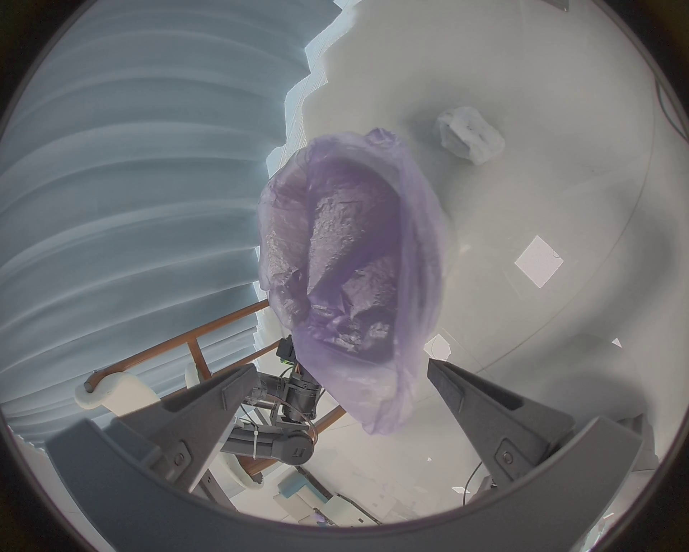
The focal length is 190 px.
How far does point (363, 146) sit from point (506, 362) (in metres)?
0.40

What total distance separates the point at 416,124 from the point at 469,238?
228 millimetres

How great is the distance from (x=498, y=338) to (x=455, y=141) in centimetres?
32.1

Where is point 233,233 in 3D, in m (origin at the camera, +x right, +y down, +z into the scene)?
(-0.388, -0.148, 0.596)

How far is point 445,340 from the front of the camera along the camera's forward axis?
0.34m

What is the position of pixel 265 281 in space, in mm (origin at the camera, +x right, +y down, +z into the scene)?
(-92, 7, 209)

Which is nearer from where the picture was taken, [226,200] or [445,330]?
[445,330]

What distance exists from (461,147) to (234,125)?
20.94 inches

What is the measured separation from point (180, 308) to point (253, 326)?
0.53 metres

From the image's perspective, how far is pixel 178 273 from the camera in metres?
0.54

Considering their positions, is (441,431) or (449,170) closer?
(449,170)

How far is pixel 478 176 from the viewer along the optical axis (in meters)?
0.24

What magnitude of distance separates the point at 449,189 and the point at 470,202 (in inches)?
1.67

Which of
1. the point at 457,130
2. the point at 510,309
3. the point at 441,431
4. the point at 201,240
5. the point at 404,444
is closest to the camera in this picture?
the point at 457,130

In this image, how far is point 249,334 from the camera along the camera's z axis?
1093 mm

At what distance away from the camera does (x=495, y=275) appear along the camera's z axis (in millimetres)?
257

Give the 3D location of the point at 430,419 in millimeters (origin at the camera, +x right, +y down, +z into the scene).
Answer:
(201, 330, 341)

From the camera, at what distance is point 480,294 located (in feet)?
0.92

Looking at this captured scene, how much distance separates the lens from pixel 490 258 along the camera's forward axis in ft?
0.85

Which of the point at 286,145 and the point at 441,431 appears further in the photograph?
the point at 286,145

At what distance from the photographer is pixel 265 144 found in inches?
18.61

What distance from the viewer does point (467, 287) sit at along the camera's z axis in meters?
0.29

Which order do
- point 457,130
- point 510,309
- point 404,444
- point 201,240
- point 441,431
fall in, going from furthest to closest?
point 201,240
point 404,444
point 441,431
point 510,309
point 457,130
